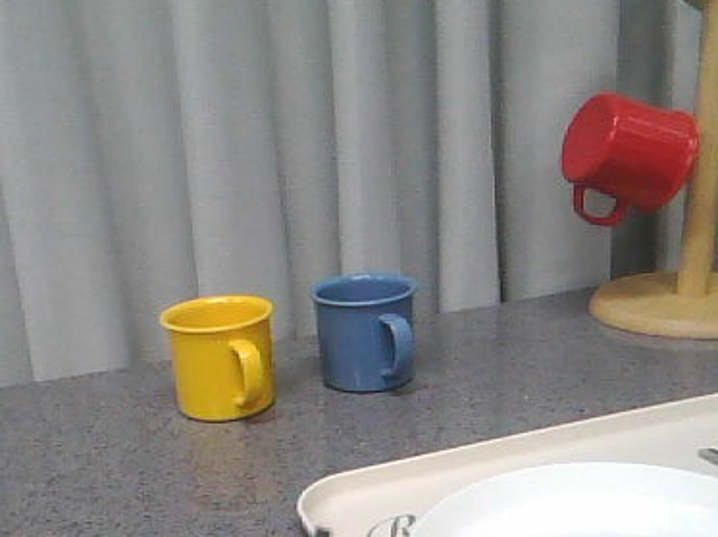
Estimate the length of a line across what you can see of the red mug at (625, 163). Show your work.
True size: about 9.4 cm
Opposite edges: (562, 146), (684, 180)
Size in pixels = sqrt((684 - 562)^2 + (180 - 146)^2) = 127 px
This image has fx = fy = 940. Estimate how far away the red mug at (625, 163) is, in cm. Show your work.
Depth = focal length * true size / size in pixels = 940 * 9.4 / 127 = 69.6 cm
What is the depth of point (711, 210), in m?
0.732
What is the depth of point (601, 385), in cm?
63.7
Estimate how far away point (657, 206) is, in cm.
70.3
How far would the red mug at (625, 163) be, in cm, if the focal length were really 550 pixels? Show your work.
Depth = focal length * true size / size in pixels = 550 * 9.4 / 127 = 40.7 cm
